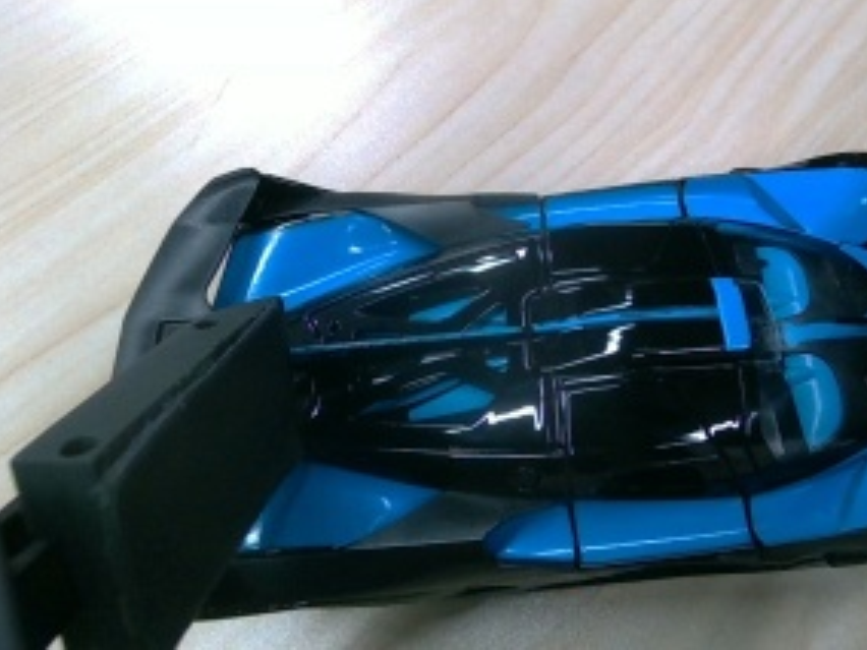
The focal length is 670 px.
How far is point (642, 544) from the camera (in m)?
0.089
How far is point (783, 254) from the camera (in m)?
0.105
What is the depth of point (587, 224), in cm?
10.7
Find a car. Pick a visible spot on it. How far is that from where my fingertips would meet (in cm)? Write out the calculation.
Where the fingertips would meet: pixel (587, 328), depth ~ 11.4 cm
Car: pixel (599, 361), depth ~ 9.3 cm
Forward = object depth - fingertip depth = 9.3 - 11.4 = -2.1 cm
Right of the fingertips ~ 0.0 cm
Down from the fingertips ~ 0.3 cm
Distance = sqrt(forward**2 + right**2 + down**2) = sqrt((-2.1)**2 + 0.0**2 + 0.3**2) = 2.1 cm
